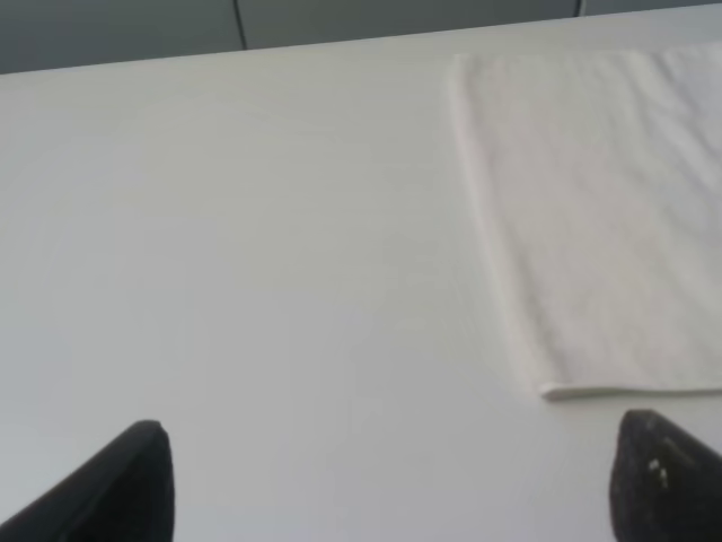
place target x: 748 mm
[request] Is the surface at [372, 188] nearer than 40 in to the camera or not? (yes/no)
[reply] Yes.
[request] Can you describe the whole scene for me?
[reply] The view looks down on a smooth, pale surface that is mostly empty, with an off-white cloth lying on the right side and running out of frame. Two dark gripper fingers poke in at the bottom left and bottom right corners. A grey strip with dark vertical lines runs along the top, beyond the edge of the surface.
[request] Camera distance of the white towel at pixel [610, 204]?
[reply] 16 in.
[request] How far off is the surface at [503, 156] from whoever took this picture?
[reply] 17 in.
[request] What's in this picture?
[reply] A pale folded cloth lies on a plain light-coloured surface, with dark gripper tips showing at the bottom corners.
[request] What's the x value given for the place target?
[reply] The place target x is 748 mm.
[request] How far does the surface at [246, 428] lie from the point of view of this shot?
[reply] 12 in.
